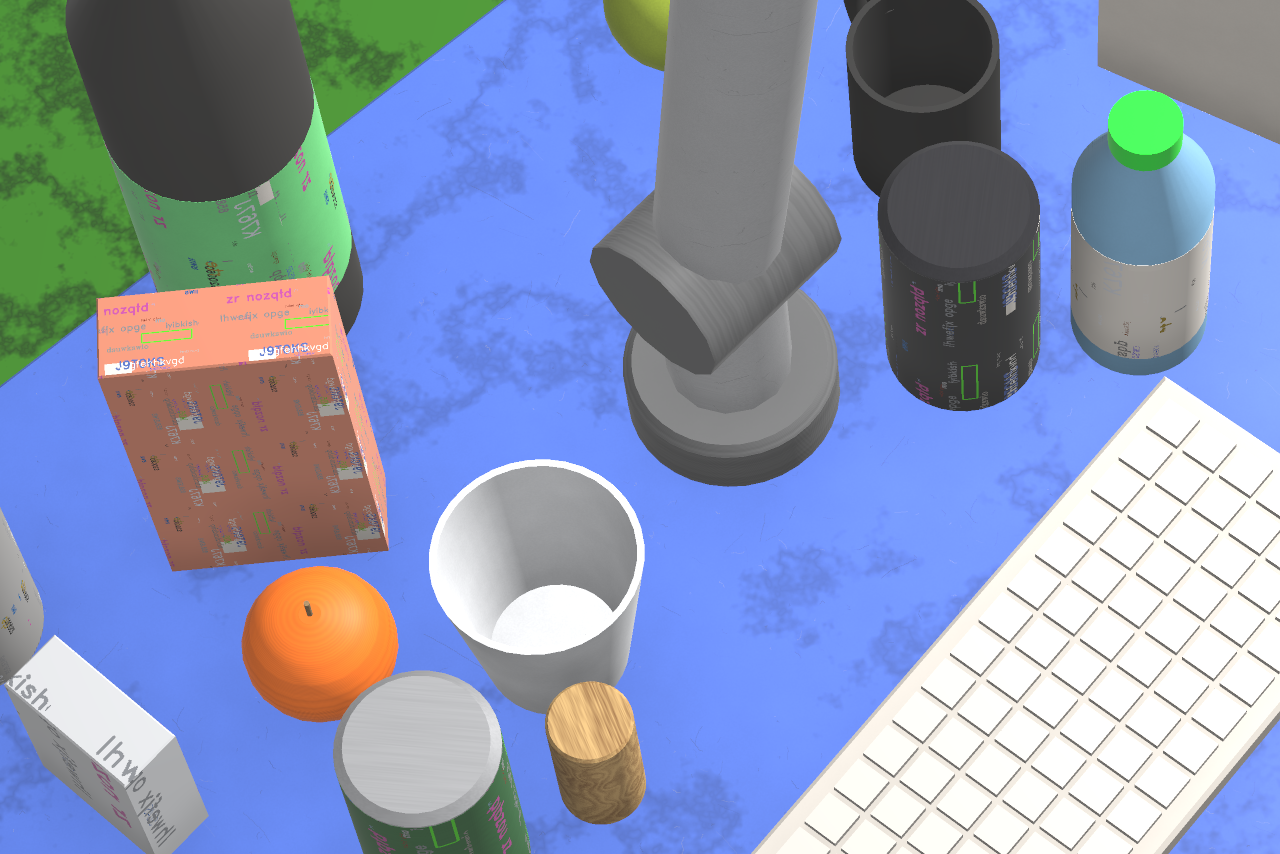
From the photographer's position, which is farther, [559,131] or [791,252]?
[559,131]

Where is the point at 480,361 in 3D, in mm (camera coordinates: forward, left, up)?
(2011, 69, 28)

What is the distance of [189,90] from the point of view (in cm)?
180.6

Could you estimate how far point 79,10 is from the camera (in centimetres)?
181.4

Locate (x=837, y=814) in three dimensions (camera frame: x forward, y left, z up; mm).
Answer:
(1883, -80, -157)

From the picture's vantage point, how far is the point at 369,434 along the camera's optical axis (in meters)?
1.935

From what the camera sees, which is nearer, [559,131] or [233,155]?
[233,155]

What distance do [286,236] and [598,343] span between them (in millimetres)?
162

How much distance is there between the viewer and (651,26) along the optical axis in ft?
6.641

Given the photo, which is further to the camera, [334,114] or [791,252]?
[334,114]

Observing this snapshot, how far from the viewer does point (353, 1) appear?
3.197m

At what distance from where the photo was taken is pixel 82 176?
3149mm

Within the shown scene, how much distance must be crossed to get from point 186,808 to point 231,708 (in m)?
0.061

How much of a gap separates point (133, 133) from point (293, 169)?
0.259ft

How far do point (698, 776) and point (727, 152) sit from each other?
307mm

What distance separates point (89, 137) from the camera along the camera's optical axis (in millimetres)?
3163

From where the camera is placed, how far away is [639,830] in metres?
1.905
